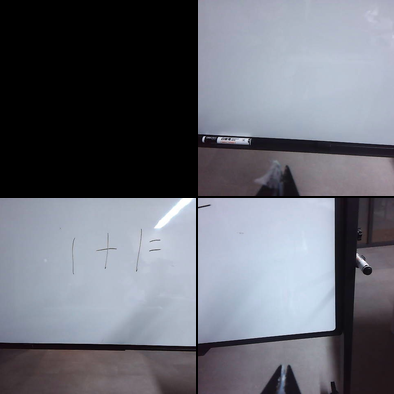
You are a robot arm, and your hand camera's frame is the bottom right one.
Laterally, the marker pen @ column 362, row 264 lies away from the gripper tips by 113 mm right.
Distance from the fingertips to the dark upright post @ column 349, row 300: 320 mm.
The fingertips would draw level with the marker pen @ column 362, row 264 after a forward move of 259 mm.
